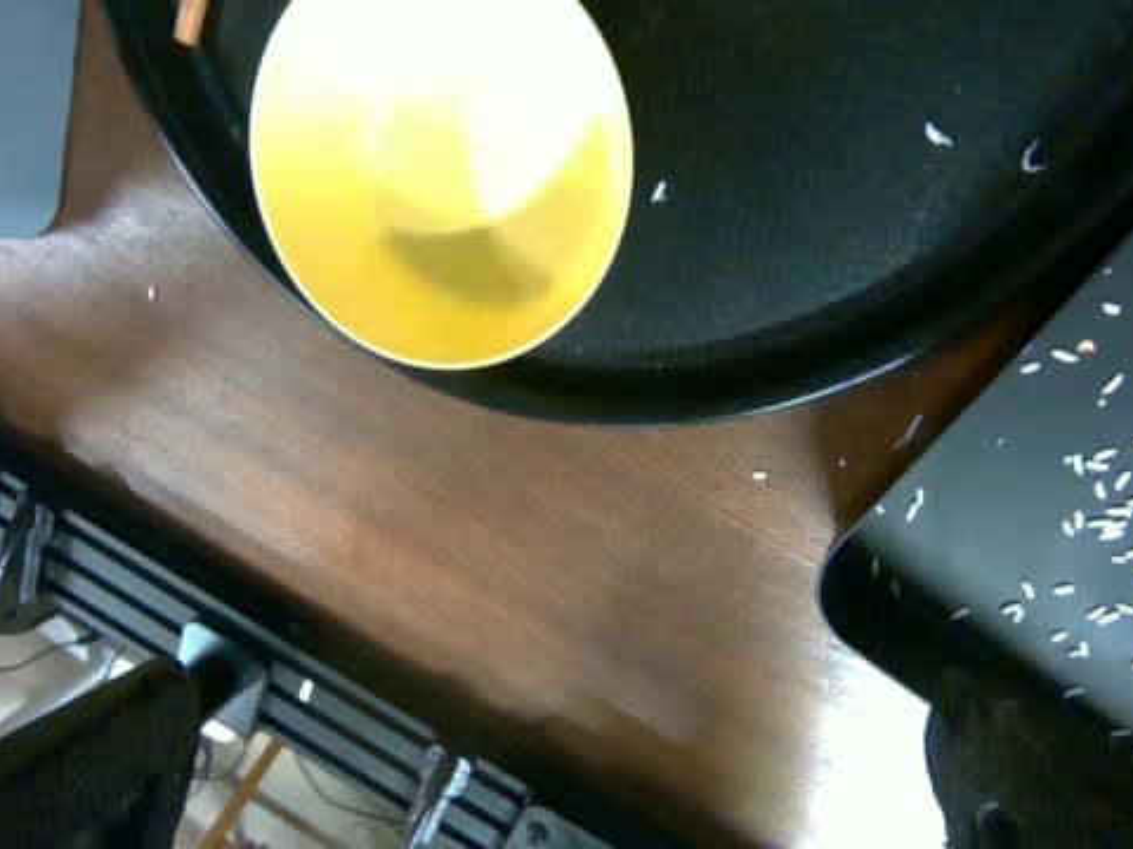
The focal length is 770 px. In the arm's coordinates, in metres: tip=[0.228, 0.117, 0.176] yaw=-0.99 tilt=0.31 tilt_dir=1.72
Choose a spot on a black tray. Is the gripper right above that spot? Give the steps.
Black tray: at (990, 588)
Where the gripper would land: (707, 377)
Gap right in the picture ≈ 0.099 m
Gap up in the picture ≈ -0.068 m
Picture right, in the arm's axes = (cos(yaw), sin(yaw)) = (cos(-0.99), sin(-0.99)) = (0.549, -0.836)
Picture up, in the arm's axes = (-sin(yaw), cos(yaw)) = (0.836, 0.549)
Move = gap right × picture right + gap up × picture up = 0.099 × (0.549, -0.836) + (-0.068) × (0.836, 0.549) = (-0.002, -0.120) m
New position = tip + move = (0.228, 0.117) + (-0.002, -0.120) = (0.226, -0.003) m
Length of the move = √((-0.002)² + (-0.120)²) = 0.120 m
Lined up (within 0.02 m)? 0.120 ≥ 0.02, so no
